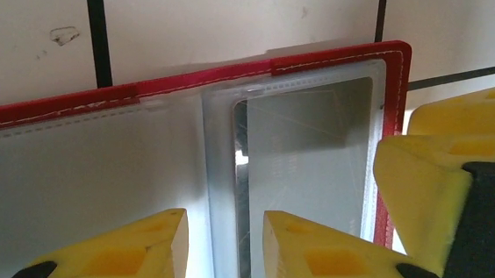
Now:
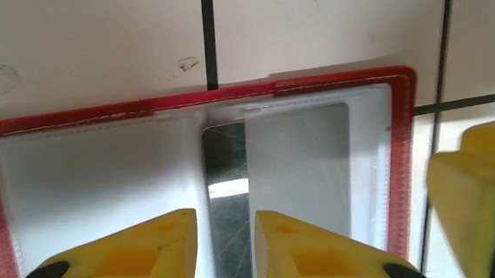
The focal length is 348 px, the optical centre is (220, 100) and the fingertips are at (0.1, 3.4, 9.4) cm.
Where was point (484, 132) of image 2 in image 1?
[438, 113]
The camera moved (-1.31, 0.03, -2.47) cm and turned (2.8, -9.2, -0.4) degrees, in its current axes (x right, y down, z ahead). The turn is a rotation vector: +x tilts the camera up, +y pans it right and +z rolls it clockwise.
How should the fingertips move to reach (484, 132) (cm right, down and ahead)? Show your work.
In image 1: (438, 113)
Lens distortion: too large to triangulate
Estimated depth ≈ 12.6 cm
Right of the camera = (x - centre x) * depth / focal length = (484 - 220) * 12.6 / 348 = 9.6 cm
Down from the camera = (y - centre y) * depth / focal length = (132 - 100) * 12.6 / 348 = 1.2 cm
From the fingertips = (right, down, depth) - fingertips = (9.6, 1.2, 12.6) - (0.1, 3.4, 9.4) = (9.5, -2.2, 3.2) cm
Between the fingers? no
